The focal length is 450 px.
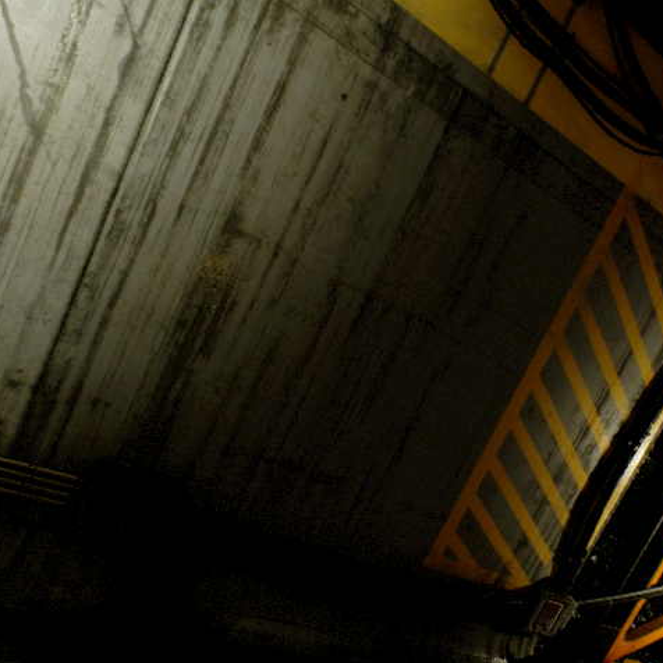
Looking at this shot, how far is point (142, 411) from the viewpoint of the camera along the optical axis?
3769mm

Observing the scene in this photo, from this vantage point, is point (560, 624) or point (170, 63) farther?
point (560, 624)

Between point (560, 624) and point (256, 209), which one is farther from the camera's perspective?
point (560, 624)

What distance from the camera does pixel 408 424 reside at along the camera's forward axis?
4.25 m

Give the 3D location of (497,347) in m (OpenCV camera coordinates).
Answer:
(1.67, 0.17, 4.29)

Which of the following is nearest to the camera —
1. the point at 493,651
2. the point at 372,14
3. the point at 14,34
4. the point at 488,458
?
the point at 14,34

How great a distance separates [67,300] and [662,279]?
5.59 metres

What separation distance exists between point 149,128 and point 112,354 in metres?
1.69

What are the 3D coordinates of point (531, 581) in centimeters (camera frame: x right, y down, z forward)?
(242, 302, 495)

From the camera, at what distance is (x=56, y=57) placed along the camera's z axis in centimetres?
328

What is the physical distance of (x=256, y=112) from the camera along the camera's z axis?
11.6ft

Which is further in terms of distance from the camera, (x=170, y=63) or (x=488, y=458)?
(x=488, y=458)

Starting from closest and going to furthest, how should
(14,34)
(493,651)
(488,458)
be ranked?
(14,34) < (488,458) < (493,651)

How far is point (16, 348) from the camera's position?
11.6ft

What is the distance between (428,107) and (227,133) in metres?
1.63

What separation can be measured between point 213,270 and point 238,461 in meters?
1.67

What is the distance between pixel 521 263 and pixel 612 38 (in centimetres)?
205

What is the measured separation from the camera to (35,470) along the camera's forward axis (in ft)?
12.0

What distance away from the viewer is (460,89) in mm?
3793

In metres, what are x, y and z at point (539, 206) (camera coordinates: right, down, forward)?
(1.96, -1.15, 4.11)

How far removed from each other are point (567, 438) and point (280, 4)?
4.77 meters

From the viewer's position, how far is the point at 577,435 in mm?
4684

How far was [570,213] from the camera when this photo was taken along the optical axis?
13.7ft
